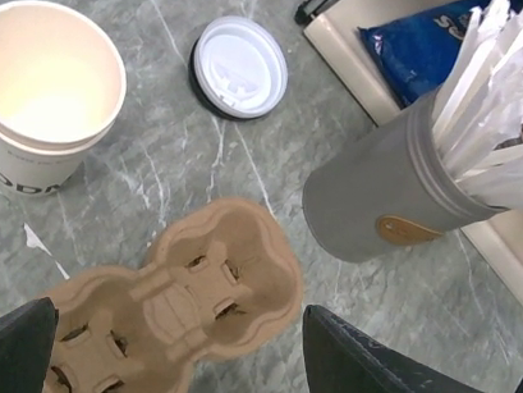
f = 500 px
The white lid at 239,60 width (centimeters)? Around 9.2 centimeters across.
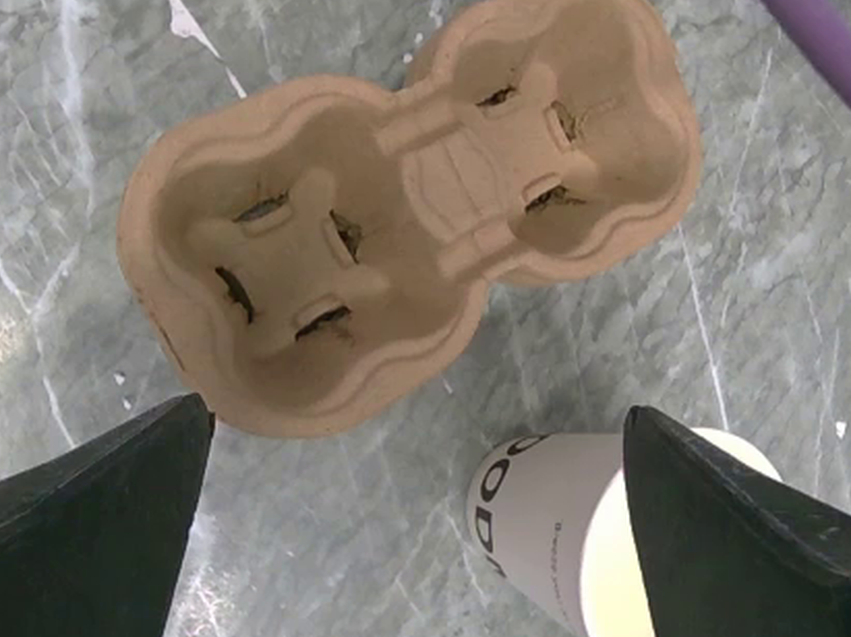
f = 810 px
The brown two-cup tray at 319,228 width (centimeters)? Around 9.1 centimeters across.
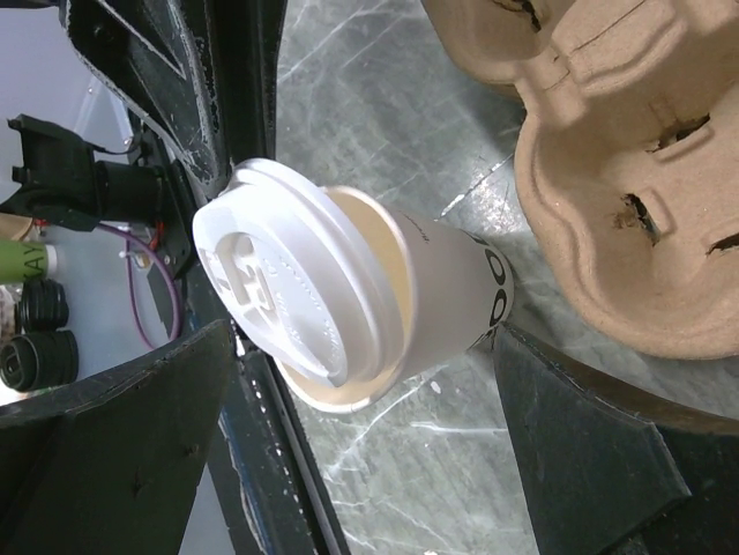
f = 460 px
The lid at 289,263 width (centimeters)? Around 7.5 centimeters across.
